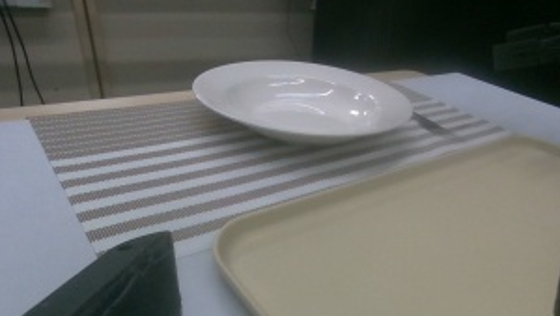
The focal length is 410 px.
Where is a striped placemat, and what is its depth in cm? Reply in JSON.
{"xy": [163, 169], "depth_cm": 31.2}
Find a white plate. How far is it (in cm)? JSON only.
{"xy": [310, 103], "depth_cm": 45.6}
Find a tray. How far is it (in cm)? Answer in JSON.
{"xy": [391, 272], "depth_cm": 24.1}
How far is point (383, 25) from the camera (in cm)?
123.6
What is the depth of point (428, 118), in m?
0.482
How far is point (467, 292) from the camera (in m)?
0.234
